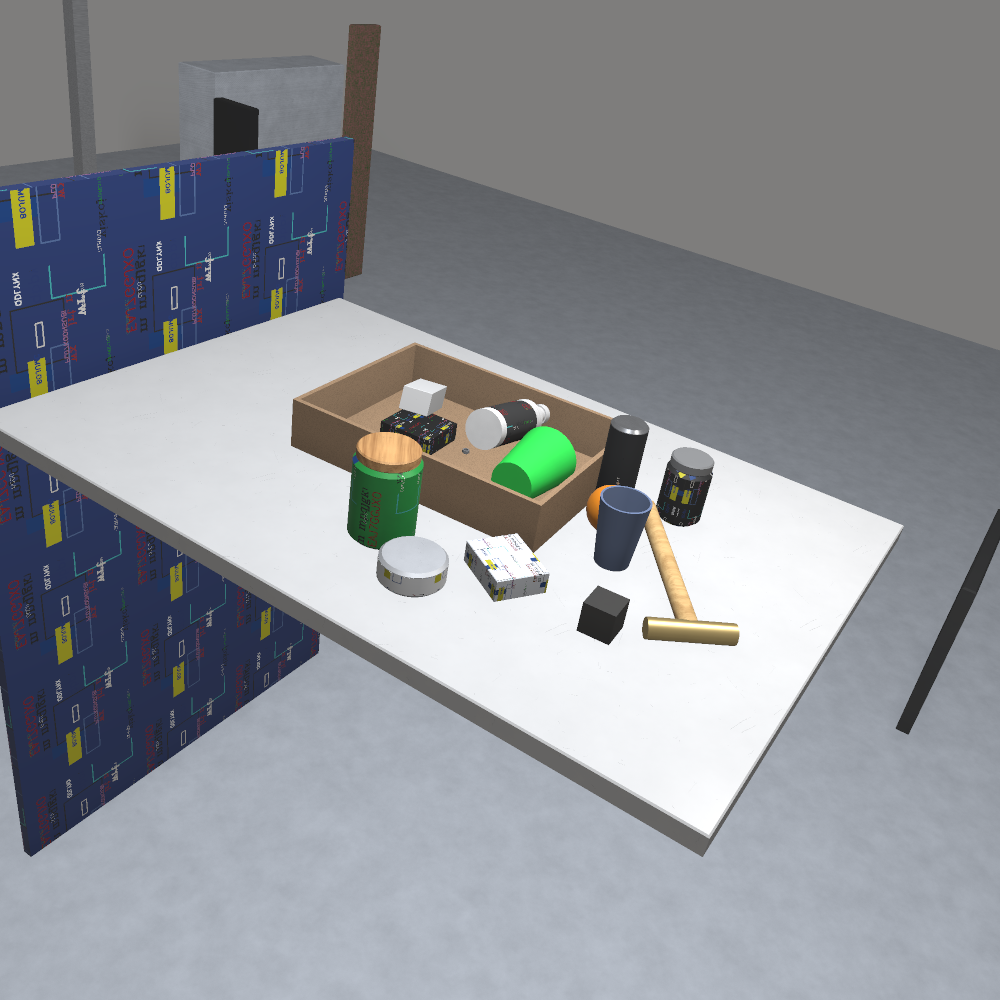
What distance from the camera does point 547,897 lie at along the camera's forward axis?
6.381 ft

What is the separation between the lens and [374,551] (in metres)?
1.261

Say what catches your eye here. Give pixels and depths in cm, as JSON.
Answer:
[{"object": "box", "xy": [506, 567], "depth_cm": 121.9}]

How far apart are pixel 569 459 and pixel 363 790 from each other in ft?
3.388

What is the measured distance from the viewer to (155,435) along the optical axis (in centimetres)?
142.2

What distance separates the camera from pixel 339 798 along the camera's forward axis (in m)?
2.075

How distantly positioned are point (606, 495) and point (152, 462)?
609mm

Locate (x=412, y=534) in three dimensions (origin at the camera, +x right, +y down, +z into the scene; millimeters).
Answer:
(-111, 44, 1279)

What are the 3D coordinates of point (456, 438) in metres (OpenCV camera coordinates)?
(-0.066, -0.094, 1.539)

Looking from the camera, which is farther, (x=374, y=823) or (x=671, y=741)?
(x=374, y=823)

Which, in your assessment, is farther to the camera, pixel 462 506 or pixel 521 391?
pixel 521 391

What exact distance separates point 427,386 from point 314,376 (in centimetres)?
23.4

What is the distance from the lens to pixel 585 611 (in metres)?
1.167

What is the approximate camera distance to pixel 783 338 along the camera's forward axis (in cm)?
482.0

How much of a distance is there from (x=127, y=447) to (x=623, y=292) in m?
3.953

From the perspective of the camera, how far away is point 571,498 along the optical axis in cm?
136.0

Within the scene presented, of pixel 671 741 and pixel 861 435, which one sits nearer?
pixel 671 741

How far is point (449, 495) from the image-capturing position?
1.337 m
